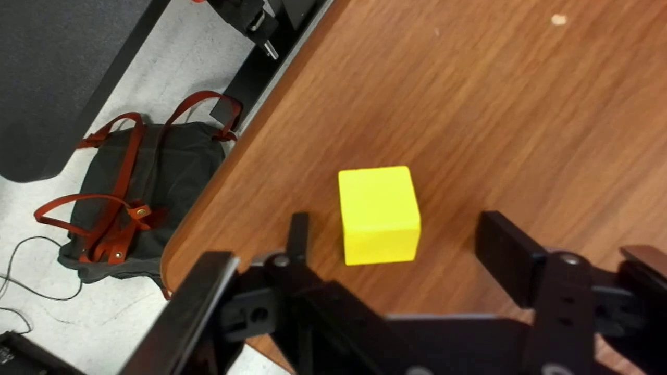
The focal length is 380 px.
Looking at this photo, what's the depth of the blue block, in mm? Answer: Not visible
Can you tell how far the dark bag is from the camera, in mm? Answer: 702
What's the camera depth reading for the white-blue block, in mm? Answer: No white-blue block in view
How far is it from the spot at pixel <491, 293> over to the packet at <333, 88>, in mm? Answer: Not in frame
